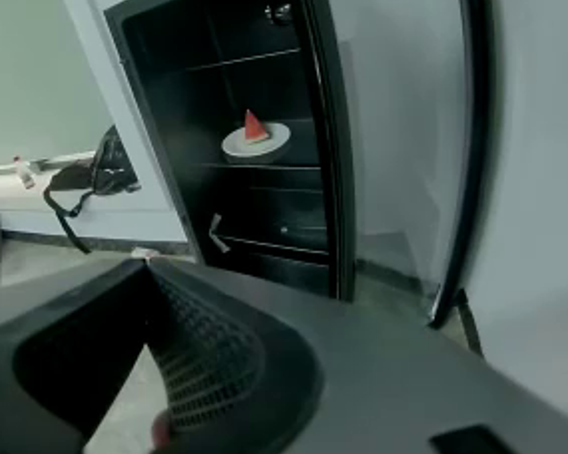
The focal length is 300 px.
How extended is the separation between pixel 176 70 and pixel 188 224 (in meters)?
0.390

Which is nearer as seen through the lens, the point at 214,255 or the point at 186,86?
the point at 186,86

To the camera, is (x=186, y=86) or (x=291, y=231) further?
(x=291, y=231)

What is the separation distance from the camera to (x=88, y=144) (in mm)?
1181

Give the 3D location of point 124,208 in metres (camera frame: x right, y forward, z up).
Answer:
(-0.703, 1.259, 0.053)

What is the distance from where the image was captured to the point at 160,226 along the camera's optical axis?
1.325 metres

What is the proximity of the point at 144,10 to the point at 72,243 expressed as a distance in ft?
4.977

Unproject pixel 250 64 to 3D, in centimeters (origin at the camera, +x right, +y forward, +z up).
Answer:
(-6.6, 73.8, 42.5)

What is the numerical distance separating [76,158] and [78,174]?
4.43 inches

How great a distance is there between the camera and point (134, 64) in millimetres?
479

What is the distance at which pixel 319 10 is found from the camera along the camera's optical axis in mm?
315

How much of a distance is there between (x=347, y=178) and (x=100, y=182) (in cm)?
111.5

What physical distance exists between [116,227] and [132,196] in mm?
257

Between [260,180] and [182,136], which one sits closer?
[182,136]

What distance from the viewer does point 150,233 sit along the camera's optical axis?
1365 mm

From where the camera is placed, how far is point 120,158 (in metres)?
1.096

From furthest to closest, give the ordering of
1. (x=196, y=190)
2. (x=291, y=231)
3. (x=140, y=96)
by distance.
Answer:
(x=291, y=231)
(x=196, y=190)
(x=140, y=96)

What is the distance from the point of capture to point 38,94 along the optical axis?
991mm

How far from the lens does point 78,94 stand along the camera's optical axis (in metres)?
1.002

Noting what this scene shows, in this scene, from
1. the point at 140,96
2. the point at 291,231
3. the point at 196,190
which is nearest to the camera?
the point at 140,96

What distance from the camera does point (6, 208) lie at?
1.353 meters

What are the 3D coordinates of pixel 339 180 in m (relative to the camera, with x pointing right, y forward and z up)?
(0.083, 0.470, 0.066)

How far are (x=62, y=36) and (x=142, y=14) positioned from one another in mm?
795
